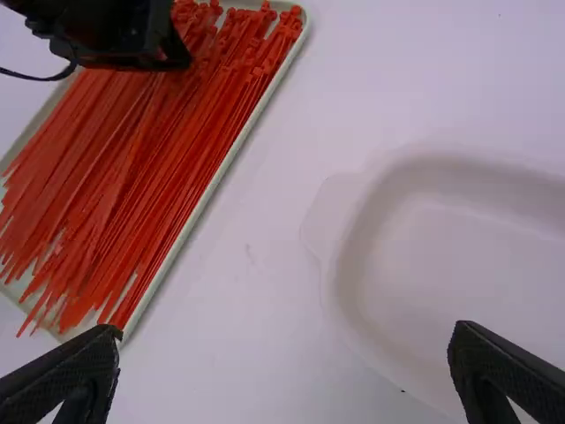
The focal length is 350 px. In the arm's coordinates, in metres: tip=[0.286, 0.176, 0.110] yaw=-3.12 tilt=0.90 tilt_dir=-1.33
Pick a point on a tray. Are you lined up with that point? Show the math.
Tray: pixel (12, 291)
Spot straight below the gripper: (347, 359)
Gap right in the image ≈ -0.302 m
Gap up in the image ≈ 0.060 m
Image right, in the arm's axes = (cos(yaw), sin(yaw)) = (cos(-3.12), sin(-3.12)) = (-1.000, -0.022)
Image up, in the arm's axes = (-sin(yaw), cos(yaw)) = (0.022, -1.000)
Move = gap right × image right + gap up × image up = -0.302 × (-1.000, -0.022) + 0.060 × (0.022, -1.000) = (0.303, -0.053) m
New position = tip + move = (0.286, 0.176) + (0.303, -0.053) = (0.589, 0.123) m
Length of the move = √(0.303² + (-0.053)²) = 0.308 m
Lined up (within 0.02 m)? 0.308 ≥ 0.02, so no
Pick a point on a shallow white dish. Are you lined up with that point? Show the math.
Shallow white dish: pixel (430, 238)
Spot straight below the gripper: (347, 359)
Gap right in the image ≈ 0.063 m
Gap up in the image ≈ 0.075 m
Image right, in the arm's axes = (cos(yaw), sin(yaw)) = (cos(-3.12), sin(-3.12)) = (-1.000, -0.022)
Image up, in the arm's axes = (-sin(yaw), cos(yaw)) = (0.022, -1.000)
Move = gap right × image right + gap up × image up = 0.063 × (-1.000, -0.022) + 0.075 × (0.022, -1.000) = (-0.061, -0.076) m
New position = tip + move = (0.286, 0.176) + (-0.061, -0.076) = (0.225, 0.100) m
Length of the move = √((-0.061)² + (-0.076)²) = 0.097 m
Lined up (within 0.02 m)? 0.097 ≥ 0.02, so no
